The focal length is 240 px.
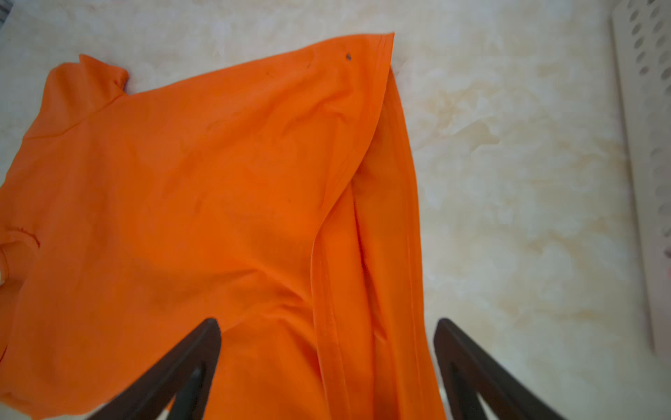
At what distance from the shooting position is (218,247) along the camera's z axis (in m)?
0.257

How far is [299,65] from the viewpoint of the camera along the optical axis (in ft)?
0.949

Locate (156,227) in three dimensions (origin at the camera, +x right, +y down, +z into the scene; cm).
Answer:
(-20.2, 2.8, 27.7)

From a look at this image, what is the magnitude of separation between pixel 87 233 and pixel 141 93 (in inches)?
7.46

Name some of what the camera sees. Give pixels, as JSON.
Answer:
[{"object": "white slotted basket", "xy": [643, 109]}]

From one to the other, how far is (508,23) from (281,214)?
0.346m

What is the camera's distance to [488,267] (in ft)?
0.723

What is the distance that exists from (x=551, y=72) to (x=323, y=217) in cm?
29.4

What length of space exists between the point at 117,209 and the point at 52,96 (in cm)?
22.7

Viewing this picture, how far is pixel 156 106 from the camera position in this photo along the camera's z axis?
32.5 centimetres

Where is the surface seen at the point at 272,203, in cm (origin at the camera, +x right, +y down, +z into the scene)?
(-6.1, 0.2, 25.9)

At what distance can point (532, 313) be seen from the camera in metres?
0.206

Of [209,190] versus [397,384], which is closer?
[397,384]

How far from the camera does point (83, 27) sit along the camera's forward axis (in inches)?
16.46

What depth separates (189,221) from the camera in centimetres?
27.0

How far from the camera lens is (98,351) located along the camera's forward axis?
253mm

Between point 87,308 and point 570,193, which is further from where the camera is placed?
point 87,308

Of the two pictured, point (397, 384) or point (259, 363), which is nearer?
point (397, 384)
